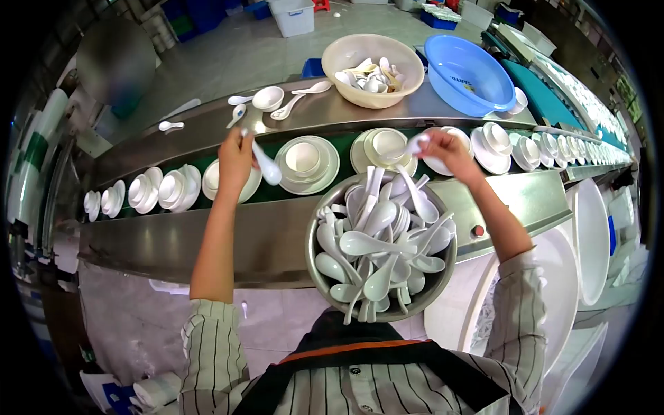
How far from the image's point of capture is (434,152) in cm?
32.4

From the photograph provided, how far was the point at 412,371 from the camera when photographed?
0.598 feet

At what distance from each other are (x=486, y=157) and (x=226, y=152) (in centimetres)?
65.0

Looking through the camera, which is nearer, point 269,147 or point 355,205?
point 355,205

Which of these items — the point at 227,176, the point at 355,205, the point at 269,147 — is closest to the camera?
the point at 227,176

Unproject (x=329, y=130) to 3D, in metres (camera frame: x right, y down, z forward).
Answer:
(0.000, -0.182, 0.571)

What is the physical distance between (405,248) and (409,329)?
3.804 feet

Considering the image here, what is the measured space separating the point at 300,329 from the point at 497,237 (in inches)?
46.34

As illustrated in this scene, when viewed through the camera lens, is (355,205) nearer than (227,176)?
No

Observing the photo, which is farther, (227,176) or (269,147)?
(269,147)

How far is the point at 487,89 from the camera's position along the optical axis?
52.1cm

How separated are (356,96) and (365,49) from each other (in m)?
0.213

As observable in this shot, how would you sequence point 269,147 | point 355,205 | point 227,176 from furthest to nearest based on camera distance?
point 269,147 > point 355,205 > point 227,176

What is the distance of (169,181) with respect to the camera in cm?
46.0

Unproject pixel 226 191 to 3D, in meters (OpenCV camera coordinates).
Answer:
(-0.155, -0.007, 0.294)

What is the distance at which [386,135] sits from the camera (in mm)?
490

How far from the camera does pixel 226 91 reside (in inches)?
68.17

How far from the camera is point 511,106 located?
0.436 m

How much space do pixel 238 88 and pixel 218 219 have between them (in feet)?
6.399

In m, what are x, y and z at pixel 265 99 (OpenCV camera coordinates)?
(-0.181, -0.273, 0.536)

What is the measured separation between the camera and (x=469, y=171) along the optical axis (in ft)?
0.971

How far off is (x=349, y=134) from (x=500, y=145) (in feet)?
1.465

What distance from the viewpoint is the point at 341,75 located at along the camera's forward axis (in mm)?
547
